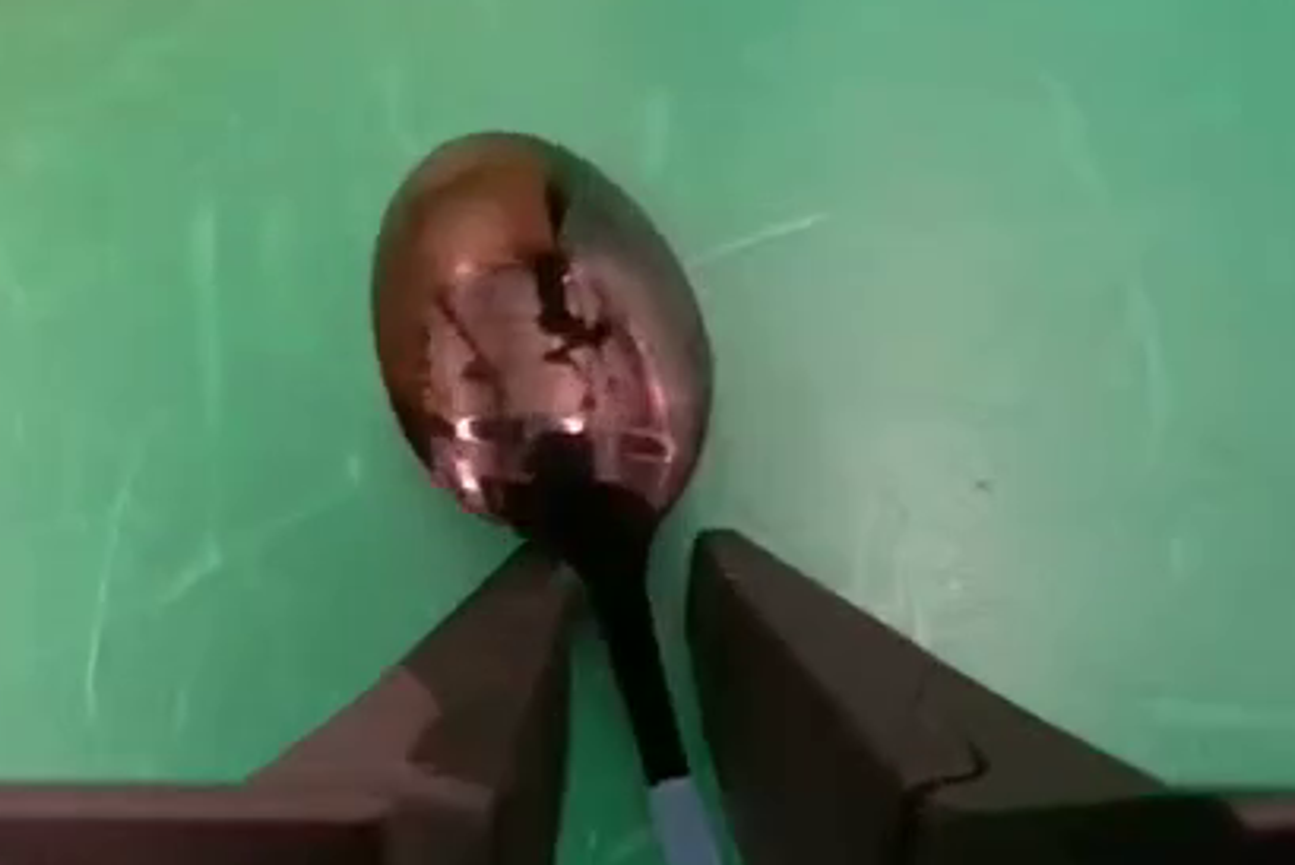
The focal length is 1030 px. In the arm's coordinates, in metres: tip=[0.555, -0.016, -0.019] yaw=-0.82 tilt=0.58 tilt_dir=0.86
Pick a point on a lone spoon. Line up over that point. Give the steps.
Lone spoon: pixel (539, 343)
Going straight down, the gripper lands at: (643, 579)
Offset right in the picture ≈ -0.010 m
Offset up in the picture ≈ 0.020 m
Picture right, in the arm's axes = (cos(yaw), sin(yaw)) = (cos(-0.82), sin(-0.82)) = (0.682, -0.731)
Picture up, in the arm's axes = (-sin(yaw), cos(yaw)) = (0.731, 0.682)
Move = offset right × picture right + offset up × picture up = -0.010 × (0.682, -0.731) + 0.020 × (0.731, 0.682) = (0.008, 0.021) m
New position = tip + move = (0.555, -0.016) + (0.008, 0.021) = (0.563, 0.005) m
Distance to move = √(0.008² + 0.021²) = 0.022 m
Lined up already (within 0.02 m)? 0.022 ≥ 0.02, so no
